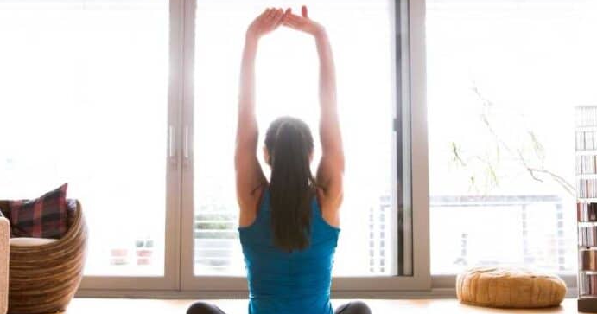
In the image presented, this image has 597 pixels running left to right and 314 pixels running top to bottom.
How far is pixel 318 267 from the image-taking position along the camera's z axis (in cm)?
174

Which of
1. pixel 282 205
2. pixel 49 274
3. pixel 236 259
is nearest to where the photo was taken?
pixel 282 205

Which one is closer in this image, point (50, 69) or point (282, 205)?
point (282, 205)

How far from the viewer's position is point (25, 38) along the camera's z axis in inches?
192

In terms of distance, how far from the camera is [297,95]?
4.93 metres

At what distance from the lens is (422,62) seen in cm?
491

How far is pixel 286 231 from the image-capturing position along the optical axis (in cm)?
165

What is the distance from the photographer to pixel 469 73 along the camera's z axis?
511 cm

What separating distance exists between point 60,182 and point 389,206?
2.50 m

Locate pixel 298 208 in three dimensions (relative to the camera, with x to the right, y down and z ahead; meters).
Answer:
(0.00, 0.14, 1.66)

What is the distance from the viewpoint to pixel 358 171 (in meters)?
4.91

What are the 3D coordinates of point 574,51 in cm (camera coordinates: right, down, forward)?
(217, -83, 516)

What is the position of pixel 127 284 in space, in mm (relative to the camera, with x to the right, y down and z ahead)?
(-1256, 933, 4587)

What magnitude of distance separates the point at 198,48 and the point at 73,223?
67.0 inches

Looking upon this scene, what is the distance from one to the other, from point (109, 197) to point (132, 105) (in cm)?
73

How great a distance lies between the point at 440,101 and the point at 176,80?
6.73 feet

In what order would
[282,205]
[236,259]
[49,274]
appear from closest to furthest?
[282,205] → [49,274] → [236,259]

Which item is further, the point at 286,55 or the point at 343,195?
the point at 286,55

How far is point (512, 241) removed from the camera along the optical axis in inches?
195

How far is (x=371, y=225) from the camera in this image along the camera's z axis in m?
4.88

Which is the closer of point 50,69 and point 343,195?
point 343,195

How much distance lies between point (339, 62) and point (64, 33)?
85.3 inches

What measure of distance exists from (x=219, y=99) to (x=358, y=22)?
1254 millimetres
